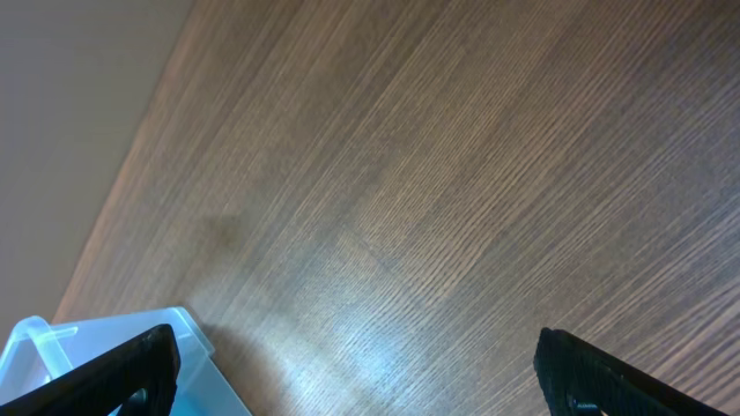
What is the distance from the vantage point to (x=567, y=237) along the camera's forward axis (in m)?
0.249

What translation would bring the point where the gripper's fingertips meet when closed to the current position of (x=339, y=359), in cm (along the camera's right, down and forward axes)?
(-2.3, 9.8, 22.8)

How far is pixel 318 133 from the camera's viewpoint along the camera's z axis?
332 mm

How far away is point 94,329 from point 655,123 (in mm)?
450

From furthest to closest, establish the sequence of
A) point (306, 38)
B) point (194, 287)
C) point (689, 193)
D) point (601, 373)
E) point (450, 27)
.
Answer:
point (194, 287)
point (306, 38)
point (450, 27)
point (689, 193)
point (601, 373)

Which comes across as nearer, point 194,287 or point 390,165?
point 390,165

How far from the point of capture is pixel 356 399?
31.6cm

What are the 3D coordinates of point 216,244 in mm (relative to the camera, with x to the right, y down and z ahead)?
(-154, 39, 384)

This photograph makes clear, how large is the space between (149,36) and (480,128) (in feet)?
1.180

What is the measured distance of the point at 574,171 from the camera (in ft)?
0.813

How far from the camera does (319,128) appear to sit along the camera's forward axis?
33.2cm

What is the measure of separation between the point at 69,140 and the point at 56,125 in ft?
0.069

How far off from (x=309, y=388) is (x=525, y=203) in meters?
0.244

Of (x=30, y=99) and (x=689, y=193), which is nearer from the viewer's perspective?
(x=689, y=193)

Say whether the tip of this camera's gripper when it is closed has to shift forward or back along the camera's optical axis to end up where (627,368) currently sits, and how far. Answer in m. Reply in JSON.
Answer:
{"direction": "back", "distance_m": 0.025}

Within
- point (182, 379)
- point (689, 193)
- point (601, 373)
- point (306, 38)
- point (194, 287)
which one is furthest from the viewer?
point (194, 287)

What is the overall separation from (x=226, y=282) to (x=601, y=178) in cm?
33.9

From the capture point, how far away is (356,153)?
0.316 metres

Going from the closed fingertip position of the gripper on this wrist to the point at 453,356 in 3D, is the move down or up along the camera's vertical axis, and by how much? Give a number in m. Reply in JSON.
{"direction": "down", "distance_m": 0.078}

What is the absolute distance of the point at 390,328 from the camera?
0.303m

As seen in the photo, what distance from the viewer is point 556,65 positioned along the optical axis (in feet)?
0.828

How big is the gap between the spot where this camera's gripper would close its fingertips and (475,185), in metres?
0.203

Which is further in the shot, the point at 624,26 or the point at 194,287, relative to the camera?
the point at 194,287

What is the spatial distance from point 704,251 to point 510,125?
0.136 m

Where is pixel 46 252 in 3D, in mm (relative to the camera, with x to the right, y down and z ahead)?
(-408, 59, 473)

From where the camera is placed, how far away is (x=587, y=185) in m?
0.244

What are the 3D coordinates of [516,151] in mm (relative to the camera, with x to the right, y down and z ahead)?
(105, -38, 263)
